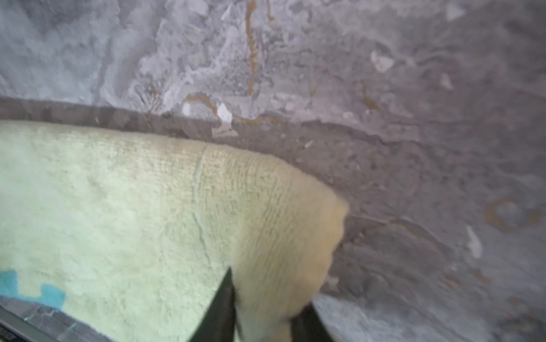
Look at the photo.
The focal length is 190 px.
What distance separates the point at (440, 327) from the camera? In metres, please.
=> 0.081
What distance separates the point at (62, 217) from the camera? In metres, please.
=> 0.117
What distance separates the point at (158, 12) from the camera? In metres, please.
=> 0.077
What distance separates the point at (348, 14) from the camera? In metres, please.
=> 0.060
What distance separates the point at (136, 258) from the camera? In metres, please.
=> 0.109
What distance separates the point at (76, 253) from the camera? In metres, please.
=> 0.126
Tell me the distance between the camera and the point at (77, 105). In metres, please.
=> 0.105
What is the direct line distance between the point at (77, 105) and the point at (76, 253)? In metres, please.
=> 0.090
